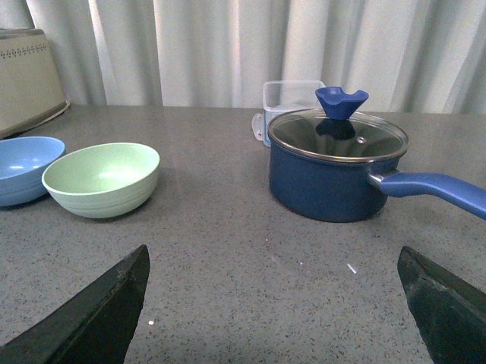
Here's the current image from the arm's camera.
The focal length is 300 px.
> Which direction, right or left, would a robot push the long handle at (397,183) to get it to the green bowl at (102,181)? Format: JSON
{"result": "left"}
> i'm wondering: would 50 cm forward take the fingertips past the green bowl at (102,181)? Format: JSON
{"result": true}
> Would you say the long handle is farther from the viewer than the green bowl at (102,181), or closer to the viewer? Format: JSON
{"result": "closer"}
